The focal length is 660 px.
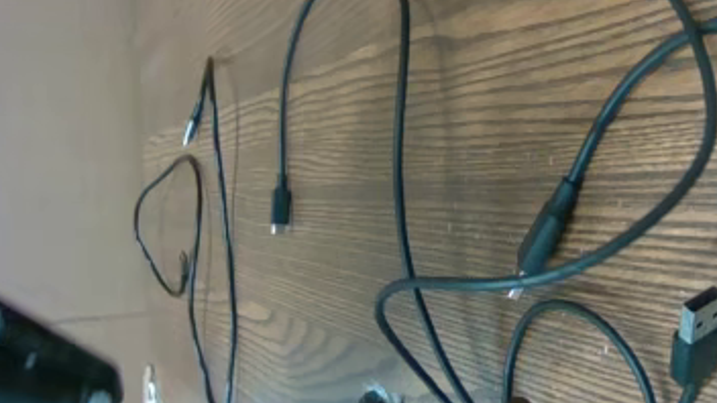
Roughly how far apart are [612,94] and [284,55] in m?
0.297

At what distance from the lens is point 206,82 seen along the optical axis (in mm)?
625

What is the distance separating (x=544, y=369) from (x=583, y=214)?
2.53 inches

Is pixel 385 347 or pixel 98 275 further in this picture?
pixel 98 275

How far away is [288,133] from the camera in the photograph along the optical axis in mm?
468

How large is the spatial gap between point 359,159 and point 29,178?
632 millimetres

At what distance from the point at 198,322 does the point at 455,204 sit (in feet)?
1.533

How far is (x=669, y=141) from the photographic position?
19.2cm

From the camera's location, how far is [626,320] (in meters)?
0.211

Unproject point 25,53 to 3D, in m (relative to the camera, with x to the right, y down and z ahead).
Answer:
(-0.400, -0.181, 0.868)

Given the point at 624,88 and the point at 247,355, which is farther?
the point at 247,355

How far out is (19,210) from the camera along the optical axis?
862 millimetres

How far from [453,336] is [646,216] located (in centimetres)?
12.7

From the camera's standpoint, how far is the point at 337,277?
0.408 m

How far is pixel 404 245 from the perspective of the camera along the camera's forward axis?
329 millimetres

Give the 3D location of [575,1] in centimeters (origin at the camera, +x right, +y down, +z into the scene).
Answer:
(7.7, -7.1, 22.4)

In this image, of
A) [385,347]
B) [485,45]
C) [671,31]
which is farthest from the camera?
[385,347]

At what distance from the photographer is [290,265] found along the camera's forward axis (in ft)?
1.557

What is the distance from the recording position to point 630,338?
0.687 ft

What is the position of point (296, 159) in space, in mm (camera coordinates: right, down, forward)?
(-40, -28, 455)

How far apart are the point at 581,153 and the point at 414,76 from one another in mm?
120

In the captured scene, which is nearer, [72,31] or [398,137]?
[398,137]

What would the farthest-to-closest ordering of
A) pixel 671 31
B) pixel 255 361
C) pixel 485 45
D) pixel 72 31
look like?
pixel 72 31
pixel 255 361
pixel 485 45
pixel 671 31
